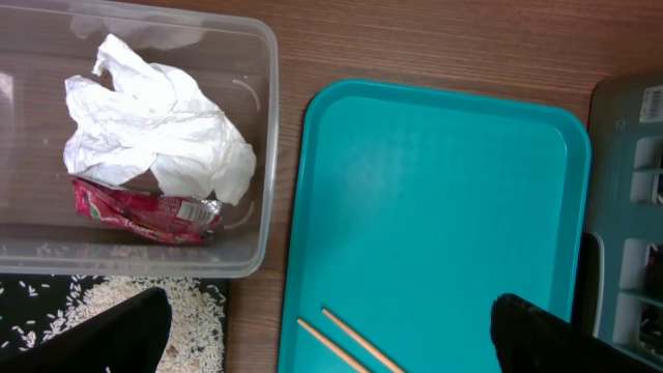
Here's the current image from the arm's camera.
Prompt: So how long's the red-and-white wrapper (inches)?
Response: roughly 4.9 inches

Prompt: Estimate depth: the crumpled napkin. Report lengths in inches.
Response: roughly 11.5 inches

